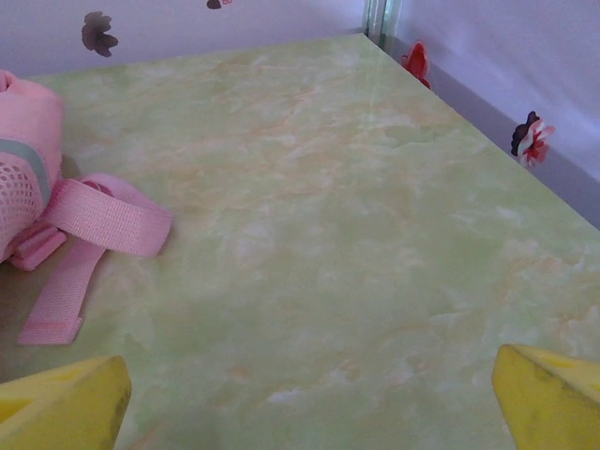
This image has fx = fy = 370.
Of the pair pixel (420, 261) and pixel (240, 158), the one farther out is pixel (240, 158).
distance from pixel (187, 30) to the loose strap seen at (94, 225) is roughly thirty centimetres
Between pixel (187, 364) and pixel (187, 30), the one that lies farther from the camera is pixel (187, 30).
From the viewpoint of this photo, the loose strap seen at (94, 225) is eighteen centimetres away.
By my estimate, pixel (226, 387) is sixteen centimetres from the camera.
